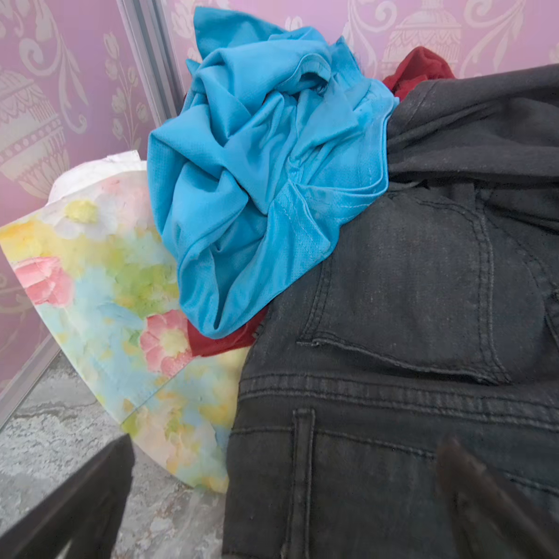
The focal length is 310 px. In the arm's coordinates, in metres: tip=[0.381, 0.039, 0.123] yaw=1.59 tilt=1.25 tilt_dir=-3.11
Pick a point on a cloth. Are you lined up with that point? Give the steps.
Cloth: pixel (267, 164)
Where the gripper would land if lowered straight down: (286, 510)
Gap right in the picture ≈ -0.009 m
Gap up in the picture ≈ 0.173 m
Picture right, in the arm's axes = (cos(yaw), sin(yaw)) = (cos(1.59), sin(1.59)) = (-0.019, 1.000)
Picture up, in the arm's axes = (-sin(yaw), cos(yaw)) = (-1.000, -0.019)
Move = gap right × picture right + gap up × picture up = -0.009 × (-0.019, 1.000) + 0.173 × (-1.000, -0.019) = (-0.173, -0.012) m
Goal = tip + move = (0.381, 0.039) + (-0.173, -0.012) = (0.208, 0.027) m
Length of the move = √((-0.173)² + (-0.012)²) = 0.173 m
Lined up (within 0.02 m)? 0.173 ≥ 0.02, so no
